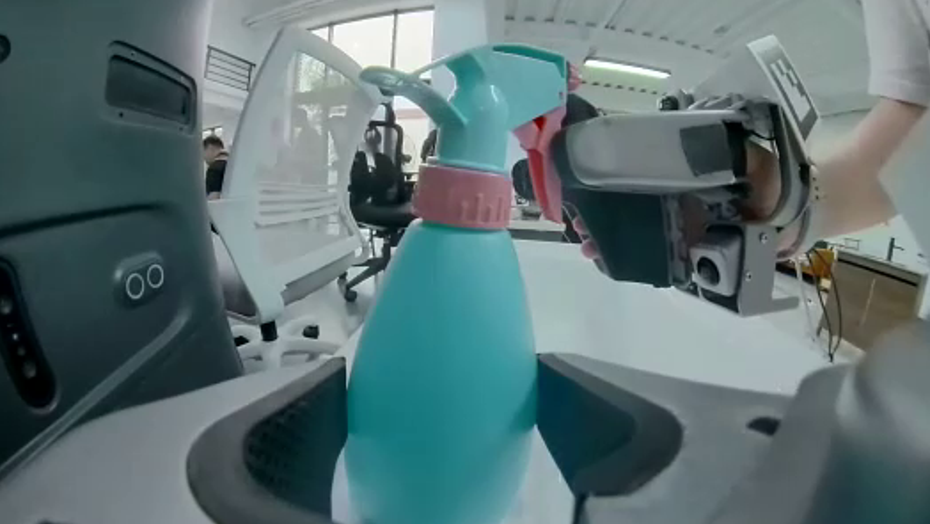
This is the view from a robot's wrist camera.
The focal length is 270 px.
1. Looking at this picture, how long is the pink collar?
26 millimetres
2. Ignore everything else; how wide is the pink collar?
14 millimetres
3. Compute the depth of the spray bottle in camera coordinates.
64 millimetres
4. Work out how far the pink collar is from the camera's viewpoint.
66 millimetres
